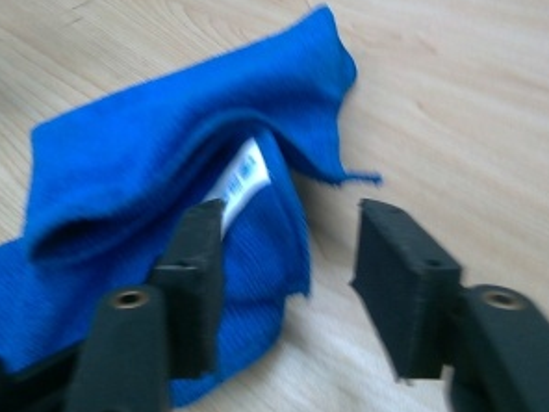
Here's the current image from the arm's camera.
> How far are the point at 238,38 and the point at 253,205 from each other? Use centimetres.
18.4 centimetres
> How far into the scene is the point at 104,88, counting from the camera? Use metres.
0.259 metres
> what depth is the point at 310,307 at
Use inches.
6.3 inches
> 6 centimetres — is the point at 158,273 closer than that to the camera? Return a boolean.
false
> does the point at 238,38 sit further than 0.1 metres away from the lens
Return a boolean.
true
